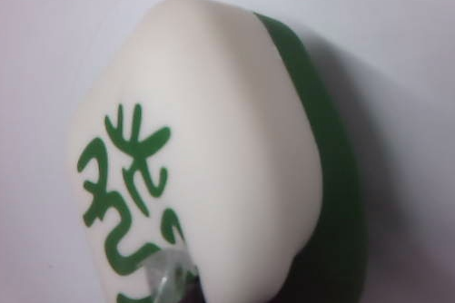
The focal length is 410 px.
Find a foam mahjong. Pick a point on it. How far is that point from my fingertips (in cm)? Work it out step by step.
Where the fingertips would meet: pixel (233, 269), depth ≈ 9.6 cm
Foam mahjong: pixel (222, 182), depth ≈ 9.4 cm
Forward = object depth - fingertip depth = 9.4 - 9.6 = -0.2 cm
Right of the fingertips ≈ -0.2 cm
Down from the fingertips ≈ -2.0 cm
Straight-line distance = √(forward² + right² + down²) = √((-0.2)² + (-0.2)² + (-2.0)²) = 2.0 cm
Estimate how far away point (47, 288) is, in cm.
23.7
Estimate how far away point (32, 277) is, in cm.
24.5
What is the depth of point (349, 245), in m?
0.147
